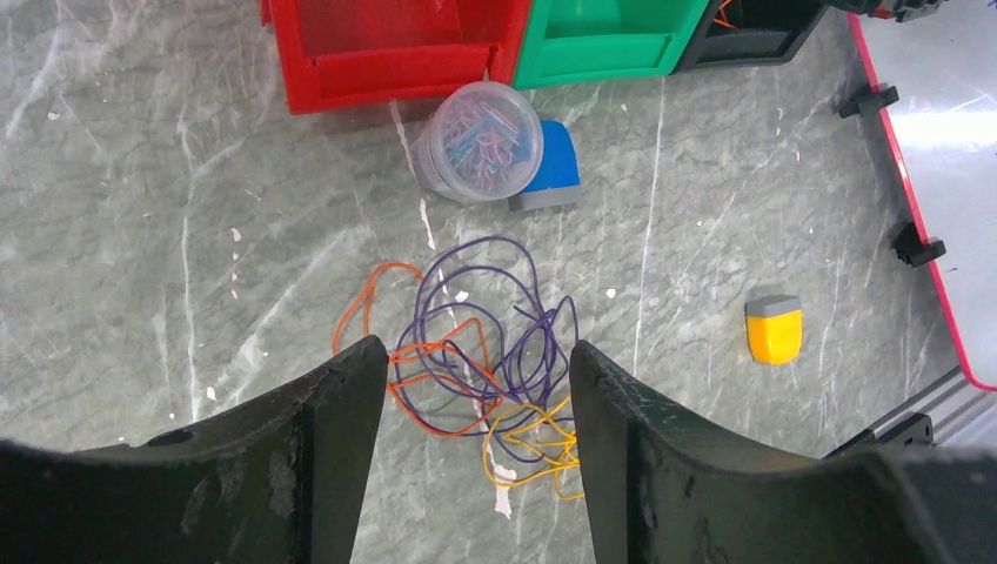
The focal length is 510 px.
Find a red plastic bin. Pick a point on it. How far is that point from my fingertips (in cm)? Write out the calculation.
Where the fingertips would meet: pixel (476, 344), depth: about 14.9 cm
Red plastic bin: pixel (338, 71), depth: about 23.8 cm
Forward = object depth - fingertip depth = 23.8 - 14.9 = 8.9 cm
Right of the fingertips: about -6.9 cm
Down from the fingertips: about -11.8 cm
Straight-line distance = sqrt(forward^2 + right^2 + down^2) = sqrt(8.9^2 + (-6.9)^2 + (-11.8)^2) = 16.3 cm
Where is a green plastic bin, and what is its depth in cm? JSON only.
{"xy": [596, 40], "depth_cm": 29.0}
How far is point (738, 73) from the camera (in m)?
0.40
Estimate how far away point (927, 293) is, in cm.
53.1
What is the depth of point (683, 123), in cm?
38.0
